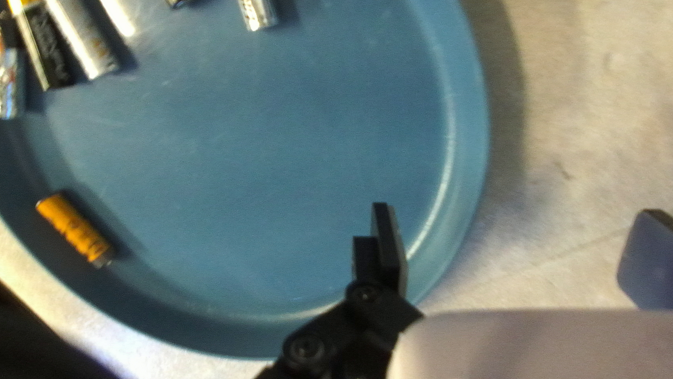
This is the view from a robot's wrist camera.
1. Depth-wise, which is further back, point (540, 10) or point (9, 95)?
point (9, 95)
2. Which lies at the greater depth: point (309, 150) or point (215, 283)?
point (215, 283)
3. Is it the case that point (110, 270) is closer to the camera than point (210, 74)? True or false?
false
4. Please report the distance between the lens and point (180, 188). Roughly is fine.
about 22 centimeters
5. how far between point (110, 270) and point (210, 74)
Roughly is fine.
about 14 centimeters
